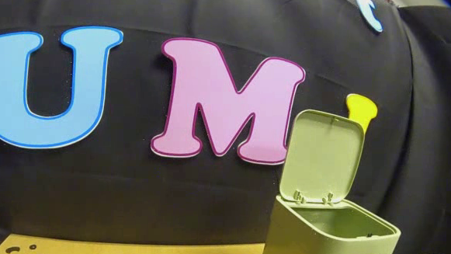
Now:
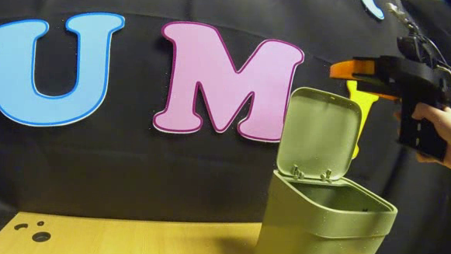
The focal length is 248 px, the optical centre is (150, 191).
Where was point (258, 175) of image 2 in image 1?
[259, 200]
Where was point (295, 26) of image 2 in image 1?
[296, 42]
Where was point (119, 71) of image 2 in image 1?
[116, 90]
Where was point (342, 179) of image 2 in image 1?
[343, 201]
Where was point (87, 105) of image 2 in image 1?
[82, 126]
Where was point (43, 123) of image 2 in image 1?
[35, 144]
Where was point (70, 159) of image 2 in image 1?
[64, 182]
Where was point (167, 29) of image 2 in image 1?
[167, 46]
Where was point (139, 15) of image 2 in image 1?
[138, 30]
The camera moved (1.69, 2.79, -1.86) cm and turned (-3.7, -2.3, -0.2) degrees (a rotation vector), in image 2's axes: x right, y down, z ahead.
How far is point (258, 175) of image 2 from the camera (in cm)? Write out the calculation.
In image 1: (259, 200)
Lens distortion: too large to triangulate
Depth by eye: about 62.0 cm
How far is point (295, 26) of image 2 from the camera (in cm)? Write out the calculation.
In image 1: (296, 42)
Lens distortion: too large to triangulate
Depth by eye: about 39.6 cm
